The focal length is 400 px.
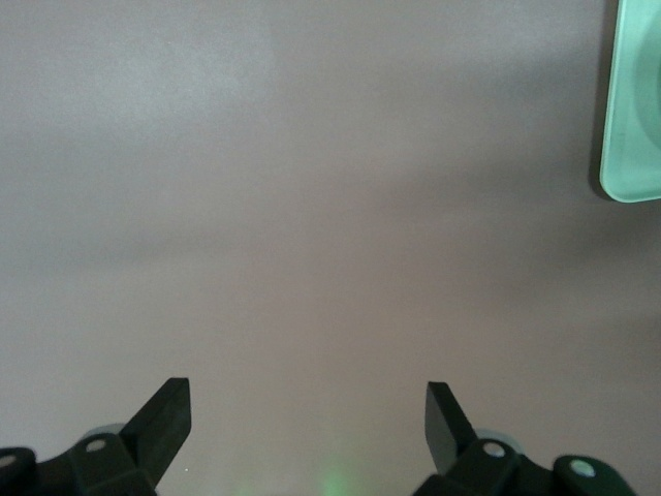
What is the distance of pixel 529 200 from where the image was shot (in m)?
0.427

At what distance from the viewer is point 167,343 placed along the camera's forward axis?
0.515 meters

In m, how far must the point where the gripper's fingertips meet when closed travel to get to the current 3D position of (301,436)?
0.458

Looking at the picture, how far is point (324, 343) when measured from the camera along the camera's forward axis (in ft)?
1.663

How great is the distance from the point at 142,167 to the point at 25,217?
15.6 centimetres

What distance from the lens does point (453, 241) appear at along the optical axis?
44.8cm

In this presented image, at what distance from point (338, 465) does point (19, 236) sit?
520 millimetres

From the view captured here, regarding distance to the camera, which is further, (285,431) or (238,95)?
(285,431)

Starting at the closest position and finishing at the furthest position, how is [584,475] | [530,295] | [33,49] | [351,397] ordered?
[584,475], [33,49], [530,295], [351,397]

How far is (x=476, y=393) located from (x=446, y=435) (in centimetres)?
45.8

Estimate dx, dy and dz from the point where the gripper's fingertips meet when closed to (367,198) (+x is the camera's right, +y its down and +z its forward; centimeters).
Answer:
(4.6, -12.0, 26.7)

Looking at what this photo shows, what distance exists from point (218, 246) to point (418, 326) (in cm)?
25.8

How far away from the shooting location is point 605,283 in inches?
18.26

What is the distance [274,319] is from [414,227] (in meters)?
0.203

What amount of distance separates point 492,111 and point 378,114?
0.112m

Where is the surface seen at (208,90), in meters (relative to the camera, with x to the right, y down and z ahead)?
(-0.124, -0.159, 0.392)

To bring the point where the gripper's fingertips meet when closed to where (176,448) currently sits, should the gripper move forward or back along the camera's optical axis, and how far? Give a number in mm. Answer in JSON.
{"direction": "back", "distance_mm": 25}

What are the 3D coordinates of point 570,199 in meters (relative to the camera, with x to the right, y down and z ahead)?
(0.254, -0.056, 0.426)

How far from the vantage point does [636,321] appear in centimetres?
48.3

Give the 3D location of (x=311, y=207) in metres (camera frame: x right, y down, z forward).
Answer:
(-0.024, -0.049, 0.437)

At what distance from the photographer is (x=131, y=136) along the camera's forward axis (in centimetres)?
41.1

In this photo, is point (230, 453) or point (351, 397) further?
point (230, 453)

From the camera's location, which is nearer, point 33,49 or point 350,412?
point 33,49

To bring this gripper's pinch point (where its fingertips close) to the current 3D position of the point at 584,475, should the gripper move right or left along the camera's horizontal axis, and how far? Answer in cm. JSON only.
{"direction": "right", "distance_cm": 6.9}

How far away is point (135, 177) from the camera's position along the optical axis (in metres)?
0.428

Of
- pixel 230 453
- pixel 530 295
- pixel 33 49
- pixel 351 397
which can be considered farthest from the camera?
pixel 230 453

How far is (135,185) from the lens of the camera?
0.432 metres
